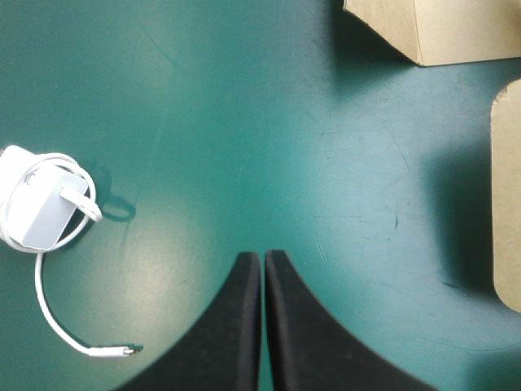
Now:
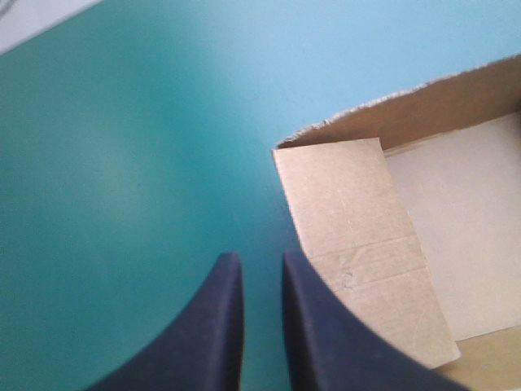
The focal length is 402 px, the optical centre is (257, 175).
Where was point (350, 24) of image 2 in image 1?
out of view
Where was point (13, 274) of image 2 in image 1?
out of view
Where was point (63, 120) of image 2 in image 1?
out of view
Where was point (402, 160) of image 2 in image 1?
out of view
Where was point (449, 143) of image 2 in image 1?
out of view
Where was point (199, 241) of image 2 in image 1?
out of view
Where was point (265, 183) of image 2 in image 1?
out of view
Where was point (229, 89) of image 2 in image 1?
out of view
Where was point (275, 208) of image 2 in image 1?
out of view
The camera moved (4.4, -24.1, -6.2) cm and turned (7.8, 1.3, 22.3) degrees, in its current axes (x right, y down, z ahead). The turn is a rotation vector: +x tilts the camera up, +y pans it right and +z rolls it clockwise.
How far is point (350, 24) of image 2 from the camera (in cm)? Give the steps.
Match in image 1: out of view, so can't triangulate
Estimated depth ≈ 42.2 cm
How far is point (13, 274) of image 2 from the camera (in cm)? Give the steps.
Match in image 1: out of view, so can't triangulate
Estimated depth ≈ 45.8 cm
